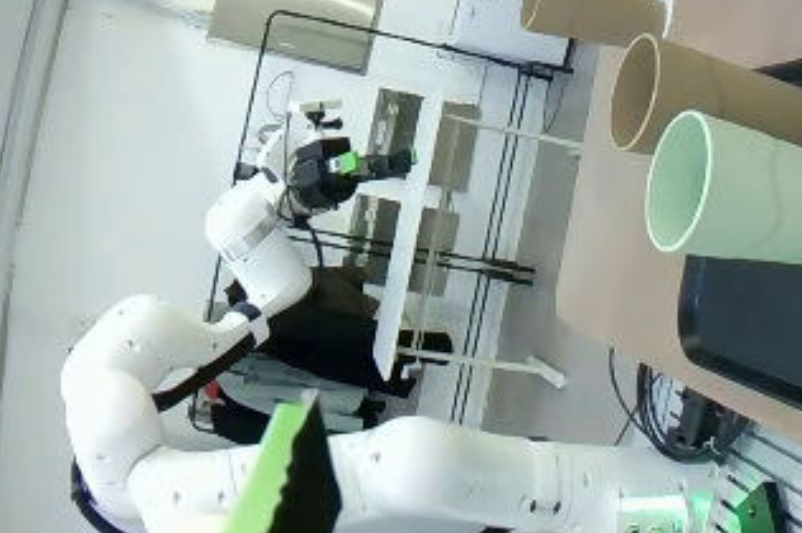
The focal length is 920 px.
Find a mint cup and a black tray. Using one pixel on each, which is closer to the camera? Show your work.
Mint cup: pixel (734, 194), depth ≈ 51.0 cm
Black tray: pixel (795, 333), depth ≈ 66.6 cm
Compare the depths: 51.0 < 66.6
Answer: mint cup
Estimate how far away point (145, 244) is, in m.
4.091
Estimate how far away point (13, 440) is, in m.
3.836
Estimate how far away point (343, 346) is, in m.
3.852
